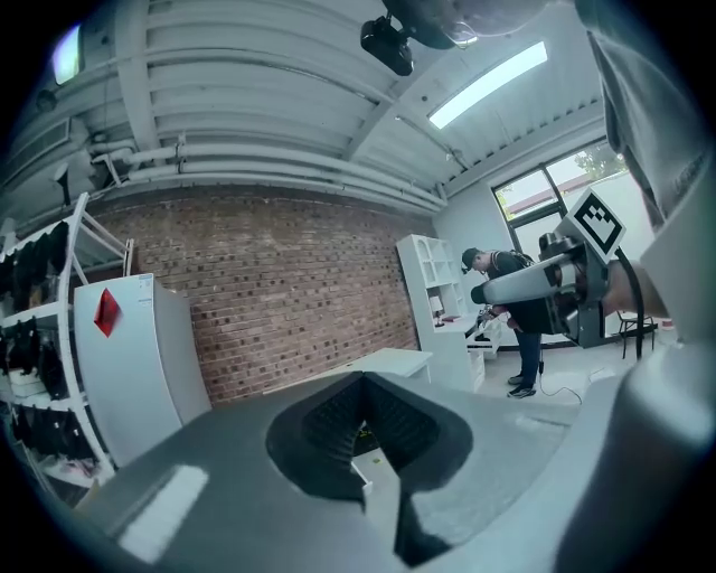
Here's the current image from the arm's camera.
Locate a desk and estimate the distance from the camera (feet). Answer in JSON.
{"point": [393, 360], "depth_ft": 4}
